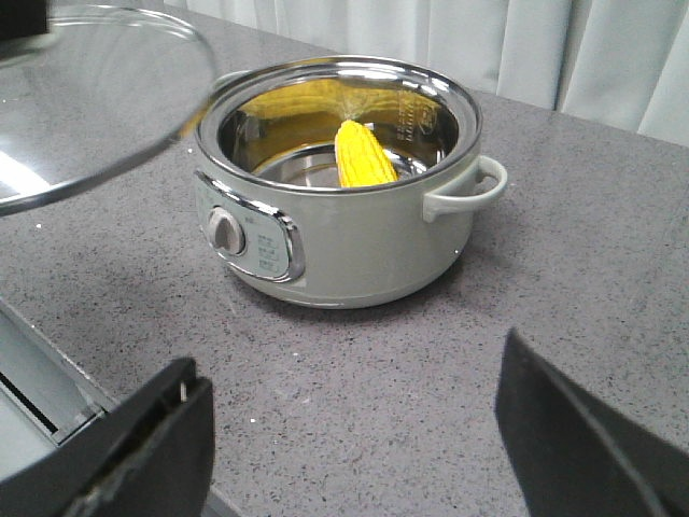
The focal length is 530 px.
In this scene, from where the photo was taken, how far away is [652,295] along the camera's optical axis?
1.523ft

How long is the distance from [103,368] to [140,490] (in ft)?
1.218

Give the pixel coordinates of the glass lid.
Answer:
[87,87]

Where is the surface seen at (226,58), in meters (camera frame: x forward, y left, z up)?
(0.893, 0.192, 0.313)

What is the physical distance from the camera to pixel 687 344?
0.424 metres

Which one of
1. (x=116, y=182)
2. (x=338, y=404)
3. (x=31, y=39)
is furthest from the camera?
(x=116, y=182)

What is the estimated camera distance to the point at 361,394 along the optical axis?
1.290ft

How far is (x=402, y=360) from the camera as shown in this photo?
1.367 feet

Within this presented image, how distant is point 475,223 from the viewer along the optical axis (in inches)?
21.50

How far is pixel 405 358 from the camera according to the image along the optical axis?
16.43 inches

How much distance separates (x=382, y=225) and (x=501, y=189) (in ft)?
0.287

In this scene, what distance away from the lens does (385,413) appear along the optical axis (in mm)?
381

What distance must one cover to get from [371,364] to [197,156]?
213 mm

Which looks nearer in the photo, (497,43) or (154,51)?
(154,51)

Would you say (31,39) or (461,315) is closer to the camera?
(31,39)

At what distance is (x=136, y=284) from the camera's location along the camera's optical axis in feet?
1.596

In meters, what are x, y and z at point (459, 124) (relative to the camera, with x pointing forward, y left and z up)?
(0.443, -0.098, 0.101)

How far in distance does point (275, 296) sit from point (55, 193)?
0.218 m

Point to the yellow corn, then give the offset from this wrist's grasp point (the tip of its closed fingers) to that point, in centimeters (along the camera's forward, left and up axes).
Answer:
(363, 156), offset (34.7, -1.6, 11.0)
